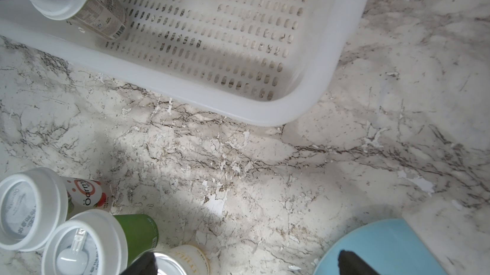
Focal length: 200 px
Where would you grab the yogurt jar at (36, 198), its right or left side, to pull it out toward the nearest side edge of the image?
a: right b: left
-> b
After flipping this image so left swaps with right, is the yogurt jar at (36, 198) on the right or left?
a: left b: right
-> b
